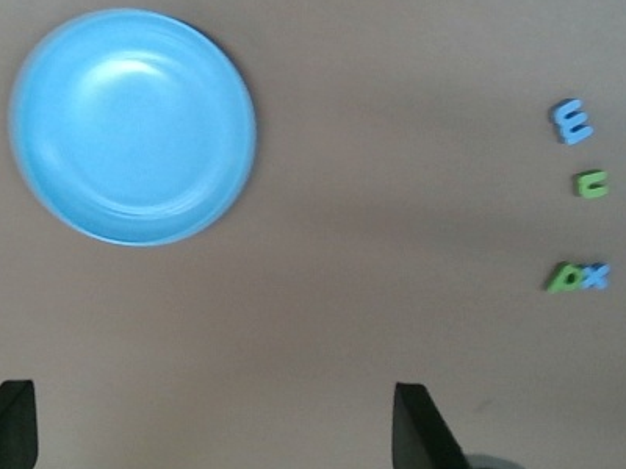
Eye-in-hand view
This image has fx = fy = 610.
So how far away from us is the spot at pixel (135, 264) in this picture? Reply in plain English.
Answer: In camera coordinates, the spot at pixel (135, 264) has a depth of 55.6 cm.
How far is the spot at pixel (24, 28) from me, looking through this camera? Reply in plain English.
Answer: The distance between the lens and the spot at pixel (24, 28) is 47.6 cm.
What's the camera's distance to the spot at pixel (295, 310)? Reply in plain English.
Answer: The depth at the spot at pixel (295, 310) is 59.0 cm.
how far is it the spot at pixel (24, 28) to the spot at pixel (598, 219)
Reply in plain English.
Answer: Between the spot at pixel (24, 28) and the spot at pixel (598, 219), the distance is 54.5 cm.
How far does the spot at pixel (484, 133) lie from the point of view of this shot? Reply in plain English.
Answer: The spot at pixel (484, 133) is at a depth of 55.3 cm.
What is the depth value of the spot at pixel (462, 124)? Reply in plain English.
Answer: The camera is separated from the spot at pixel (462, 124) by 54.8 cm.
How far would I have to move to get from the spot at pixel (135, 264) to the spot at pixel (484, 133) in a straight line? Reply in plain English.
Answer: The actual distance between the spot at pixel (135, 264) and the spot at pixel (484, 133) is close to 34.0 cm.
